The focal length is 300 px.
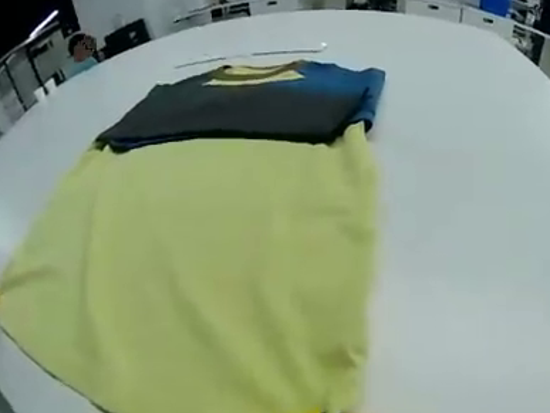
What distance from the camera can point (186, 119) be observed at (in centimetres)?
31.2

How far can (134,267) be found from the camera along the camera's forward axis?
0.596ft

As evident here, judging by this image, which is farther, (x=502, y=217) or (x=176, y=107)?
(x=176, y=107)

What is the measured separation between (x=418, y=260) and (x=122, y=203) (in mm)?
230

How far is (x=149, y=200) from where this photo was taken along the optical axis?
8.97 inches

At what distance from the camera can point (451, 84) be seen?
319mm

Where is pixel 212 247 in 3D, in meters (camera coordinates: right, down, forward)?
(-0.038, 0.024, 0.179)

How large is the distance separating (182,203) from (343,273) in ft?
0.423

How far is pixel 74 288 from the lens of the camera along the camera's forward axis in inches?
7.15

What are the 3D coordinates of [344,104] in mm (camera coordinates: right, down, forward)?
(63, -102, 274)

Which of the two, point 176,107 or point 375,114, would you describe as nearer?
point 375,114

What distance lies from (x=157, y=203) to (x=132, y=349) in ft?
0.378

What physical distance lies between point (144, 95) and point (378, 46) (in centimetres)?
40.7

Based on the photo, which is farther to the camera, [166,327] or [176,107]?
[176,107]

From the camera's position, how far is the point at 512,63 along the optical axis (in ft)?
1.409

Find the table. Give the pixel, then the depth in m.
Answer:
(526, 263), 0.131 m

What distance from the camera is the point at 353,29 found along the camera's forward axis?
0.588 metres

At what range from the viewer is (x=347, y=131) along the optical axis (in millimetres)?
238
